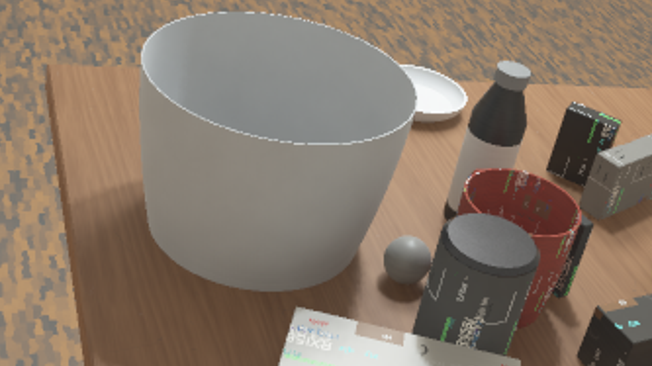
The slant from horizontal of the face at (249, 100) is 82°.
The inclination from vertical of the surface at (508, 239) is 90°.
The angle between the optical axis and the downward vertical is 58°.
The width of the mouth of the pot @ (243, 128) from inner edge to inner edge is 21.5 cm.
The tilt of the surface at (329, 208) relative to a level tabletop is 83°.
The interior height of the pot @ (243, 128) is 14.4 cm.
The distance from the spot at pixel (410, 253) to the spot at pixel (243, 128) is 21.0 cm.
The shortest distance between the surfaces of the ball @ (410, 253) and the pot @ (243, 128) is 2.1 cm.
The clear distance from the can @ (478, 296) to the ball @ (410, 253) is 3.7 cm.
